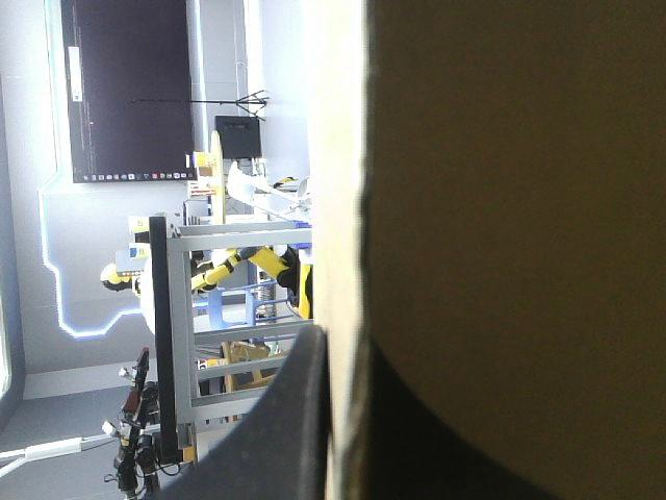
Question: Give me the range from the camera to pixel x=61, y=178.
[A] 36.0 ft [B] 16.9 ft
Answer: [B]

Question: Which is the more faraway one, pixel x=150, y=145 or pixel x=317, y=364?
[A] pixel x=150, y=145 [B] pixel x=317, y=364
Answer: [A]

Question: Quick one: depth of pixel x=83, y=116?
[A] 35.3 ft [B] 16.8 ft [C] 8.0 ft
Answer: [B]

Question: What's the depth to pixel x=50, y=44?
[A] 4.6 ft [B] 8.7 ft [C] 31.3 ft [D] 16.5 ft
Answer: [D]

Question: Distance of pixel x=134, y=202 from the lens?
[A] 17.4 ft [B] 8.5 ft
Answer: [A]

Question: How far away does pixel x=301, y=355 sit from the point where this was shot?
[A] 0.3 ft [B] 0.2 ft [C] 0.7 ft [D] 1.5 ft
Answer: [A]

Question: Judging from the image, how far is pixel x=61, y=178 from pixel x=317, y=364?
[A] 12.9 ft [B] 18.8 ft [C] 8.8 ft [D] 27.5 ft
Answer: [B]

